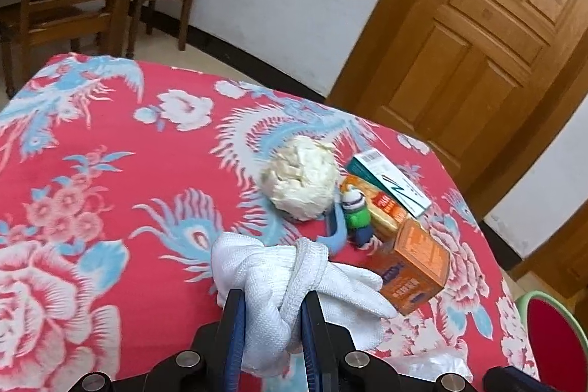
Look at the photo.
- Which one is closer up, the yellow packet at (x=384, y=210) or the red floral tablecloth at (x=161, y=276)?
= red floral tablecloth
- how wide the crumpled paper ball at (x=299, y=183) is, in cm? Leave out the unit.
= 6.0
- Which is closer: the wooden door at (x=502, y=8), the orange box at (x=414, y=270)?
= orange box
- Please compute the straight-line distance between the wooden door at (x=502, y=8) and the teal-and-white box at (x=390, y=181). Report lengths in cm. Leave out the unit.
= 144.9
